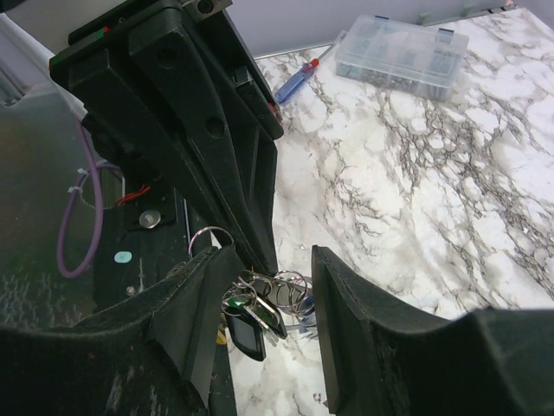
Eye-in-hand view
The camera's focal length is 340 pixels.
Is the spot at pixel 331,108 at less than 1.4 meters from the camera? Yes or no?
Yes.
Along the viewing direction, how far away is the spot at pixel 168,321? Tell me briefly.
The depth is 0.079 meters.
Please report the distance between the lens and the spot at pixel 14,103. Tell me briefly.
0.629 meters, roughly.
